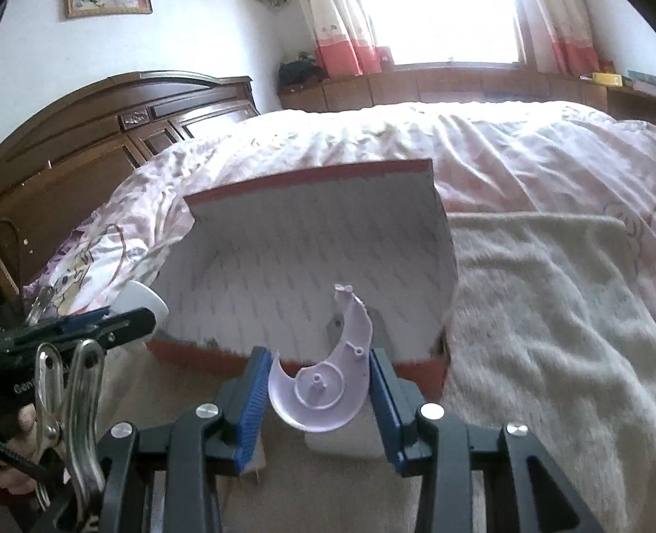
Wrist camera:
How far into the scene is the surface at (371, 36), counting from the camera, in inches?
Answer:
Estimated at 79.3 in.
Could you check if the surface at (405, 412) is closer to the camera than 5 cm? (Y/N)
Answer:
N
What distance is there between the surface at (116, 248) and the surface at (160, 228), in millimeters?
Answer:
~119 mm
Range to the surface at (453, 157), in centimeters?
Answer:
Looks like 38.5 cm.
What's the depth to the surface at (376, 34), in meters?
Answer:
Roughly 2.082 m from the viewpoint.
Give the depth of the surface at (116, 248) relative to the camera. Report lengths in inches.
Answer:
Looks like 19.4 in.
